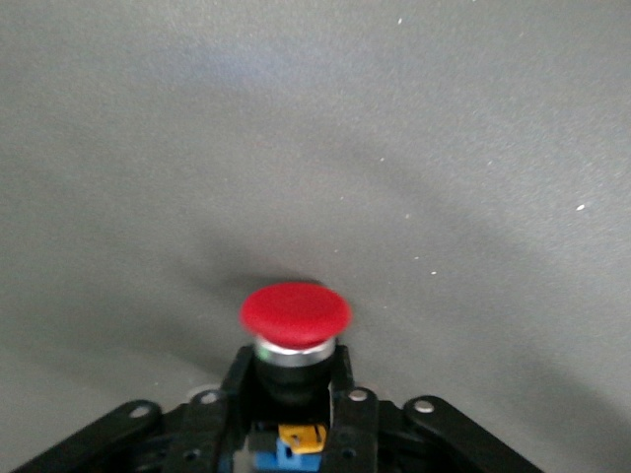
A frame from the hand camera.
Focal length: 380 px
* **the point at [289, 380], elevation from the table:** 0.029 m
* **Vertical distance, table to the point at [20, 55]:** 0.000 m
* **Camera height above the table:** 0.141 m
